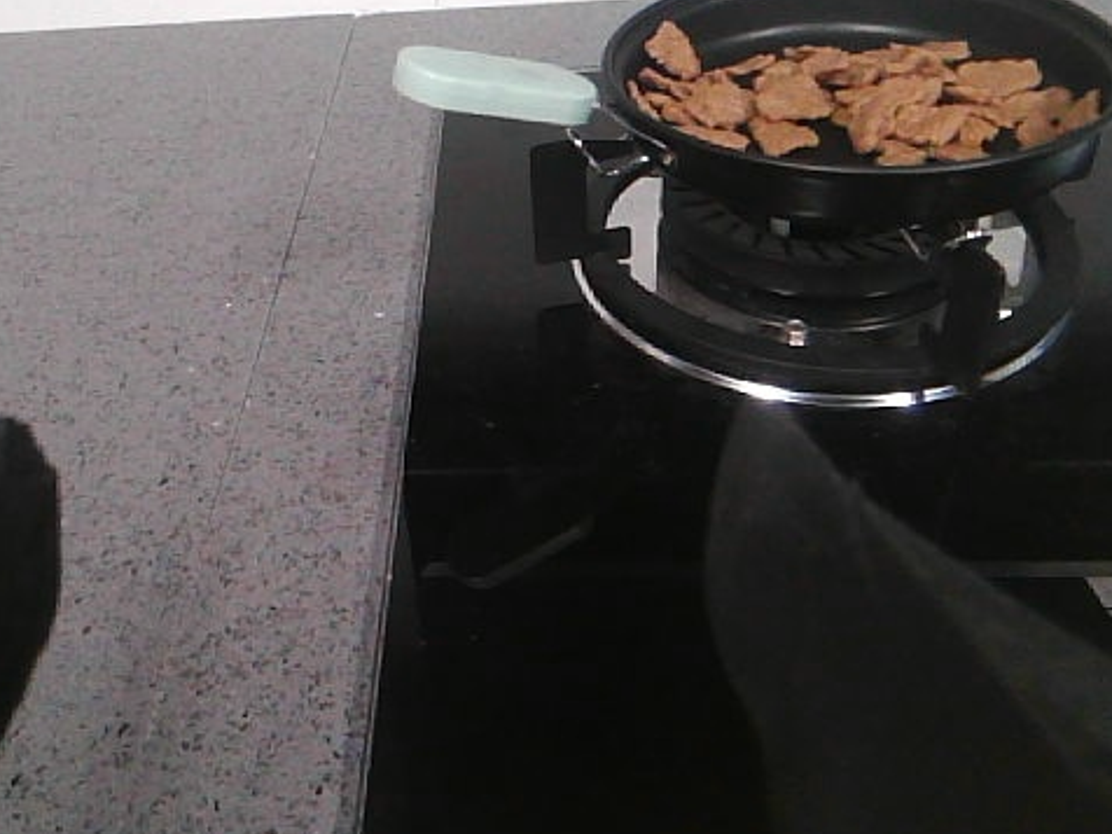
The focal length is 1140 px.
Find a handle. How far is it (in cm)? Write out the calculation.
Position in the image: (454, 80)
Endpoints: (396, 72), (597, 99)
Apparent size = √((597 − 396)² + (99 − 72)²) = 203 px
Actual size ≈ 6.3 cm
Distance from the camera = focal length × actual size ÷ apparent size = 1140 × 6.3 ÷ 203 = 35.4 cm
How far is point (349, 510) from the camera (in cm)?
36.0
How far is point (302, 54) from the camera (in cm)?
64.9
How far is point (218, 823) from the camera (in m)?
0.279
